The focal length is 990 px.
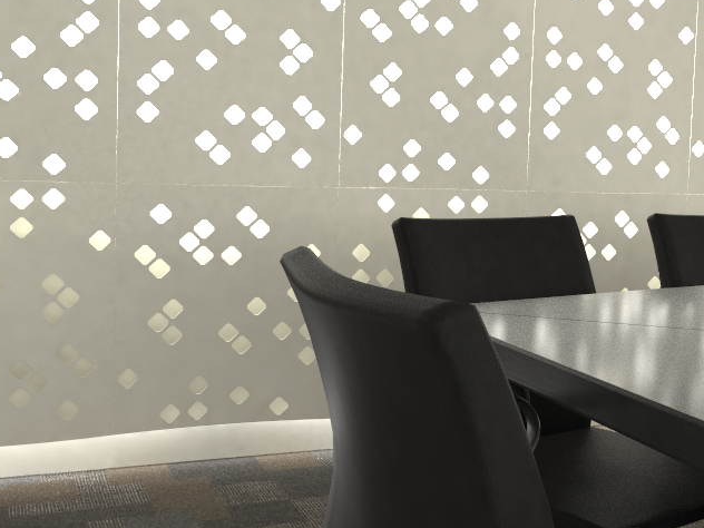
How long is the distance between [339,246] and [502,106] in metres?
0.68

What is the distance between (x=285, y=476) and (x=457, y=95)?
3.82 ft

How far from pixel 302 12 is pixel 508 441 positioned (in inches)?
82.3

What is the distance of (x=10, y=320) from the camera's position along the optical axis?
2.49 metres

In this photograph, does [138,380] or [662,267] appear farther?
[138,380]

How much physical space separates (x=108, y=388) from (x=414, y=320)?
200cm

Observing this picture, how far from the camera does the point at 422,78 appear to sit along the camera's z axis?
2.78 m

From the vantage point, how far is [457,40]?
279 centimetres

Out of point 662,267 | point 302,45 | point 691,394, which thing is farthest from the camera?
point 302,45

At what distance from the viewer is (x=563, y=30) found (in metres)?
2.92

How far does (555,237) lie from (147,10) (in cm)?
129

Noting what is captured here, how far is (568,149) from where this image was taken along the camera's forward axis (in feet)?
9.70

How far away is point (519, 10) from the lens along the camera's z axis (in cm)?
285

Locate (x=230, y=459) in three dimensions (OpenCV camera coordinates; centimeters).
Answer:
(-33, 54, 277)

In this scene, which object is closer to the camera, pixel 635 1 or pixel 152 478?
pixel 152 478

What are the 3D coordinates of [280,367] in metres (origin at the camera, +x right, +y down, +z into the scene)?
(-0.20, 0.28, 2.75)

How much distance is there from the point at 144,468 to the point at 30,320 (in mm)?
504

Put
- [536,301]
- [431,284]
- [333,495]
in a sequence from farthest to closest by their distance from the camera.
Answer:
[431,284]
[536,301]
[333,495]

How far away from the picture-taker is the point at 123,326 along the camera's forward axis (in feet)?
8.47

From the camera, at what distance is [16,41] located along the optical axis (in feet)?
8.10

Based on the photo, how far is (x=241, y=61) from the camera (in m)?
2.60

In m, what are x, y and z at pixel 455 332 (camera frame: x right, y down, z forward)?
(0.07, 0.05, 0.71)

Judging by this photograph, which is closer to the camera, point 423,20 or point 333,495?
point 333,495
